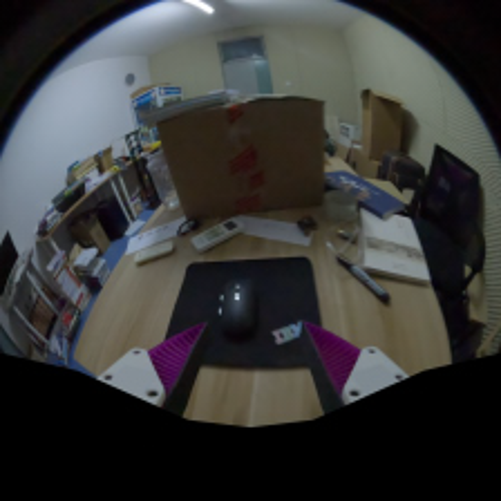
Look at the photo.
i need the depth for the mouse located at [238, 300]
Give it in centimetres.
29.4 cm.
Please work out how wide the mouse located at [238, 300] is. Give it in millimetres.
55 mm.
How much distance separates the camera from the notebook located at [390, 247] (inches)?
14.0 in.
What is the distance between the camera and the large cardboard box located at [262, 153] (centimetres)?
43.1 cm.
